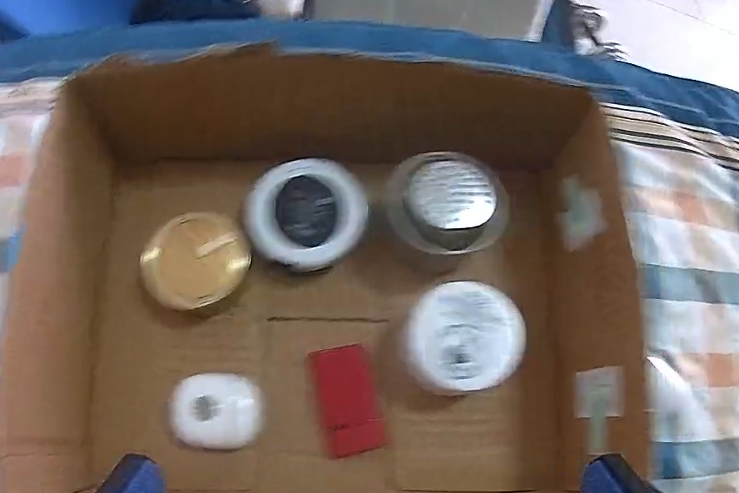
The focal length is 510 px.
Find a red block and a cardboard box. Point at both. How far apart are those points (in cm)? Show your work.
Red block: pixel (341, 372), depth ≈ 32.1 cm
Cardboard box: pixel (142, 146), depth ≈ 32.6 cm
Offset in the image plane ≈ 21.2 cm
Depth offset = 32.6 - 32.1 = 0.5 cm
Straight-line distance = sqrt(offset in the image plane^2 + depth offset^2) = sqrt(21.2^2 + 0.5^2) = 21.2 cm
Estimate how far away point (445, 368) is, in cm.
29.3
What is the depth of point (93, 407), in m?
0.302
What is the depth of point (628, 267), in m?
0.259
